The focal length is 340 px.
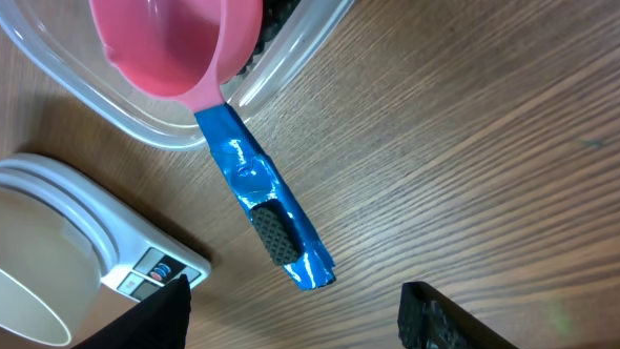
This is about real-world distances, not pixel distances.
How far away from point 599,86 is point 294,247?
157 mm

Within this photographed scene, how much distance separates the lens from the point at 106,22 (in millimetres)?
141

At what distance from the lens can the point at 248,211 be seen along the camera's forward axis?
133 millimetres

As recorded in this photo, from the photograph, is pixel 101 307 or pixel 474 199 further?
pixel 101 307

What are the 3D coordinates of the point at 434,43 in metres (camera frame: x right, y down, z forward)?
(0.060, -0.063, 0.165)

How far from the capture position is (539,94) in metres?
0.17

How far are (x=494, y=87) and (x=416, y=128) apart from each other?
43 millimetres

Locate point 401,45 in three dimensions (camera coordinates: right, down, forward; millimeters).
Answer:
(46, -64, 169)

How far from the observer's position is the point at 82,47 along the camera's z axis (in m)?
0.15

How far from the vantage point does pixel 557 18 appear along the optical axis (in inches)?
5.75

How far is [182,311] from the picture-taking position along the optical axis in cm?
8.9

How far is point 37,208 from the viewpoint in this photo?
0.27 m

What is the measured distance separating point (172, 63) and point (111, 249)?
9.47 inches

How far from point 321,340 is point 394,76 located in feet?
1.03

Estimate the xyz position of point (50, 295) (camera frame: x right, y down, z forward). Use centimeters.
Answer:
(-19.6, 9.2, 25.0)

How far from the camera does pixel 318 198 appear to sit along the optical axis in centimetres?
24.8

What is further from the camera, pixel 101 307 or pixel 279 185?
pixel 101 307

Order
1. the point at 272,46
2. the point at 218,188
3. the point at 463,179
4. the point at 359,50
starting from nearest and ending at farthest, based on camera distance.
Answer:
the point at 272,46
the point at 359,50
the point at 463,179
the point at 218,188

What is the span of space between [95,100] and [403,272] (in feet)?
0.79

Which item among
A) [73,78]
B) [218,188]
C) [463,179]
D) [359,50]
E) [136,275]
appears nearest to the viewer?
[73,78]

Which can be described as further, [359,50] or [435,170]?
[435,170]

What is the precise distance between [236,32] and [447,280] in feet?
0.78

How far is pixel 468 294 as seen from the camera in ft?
0.88
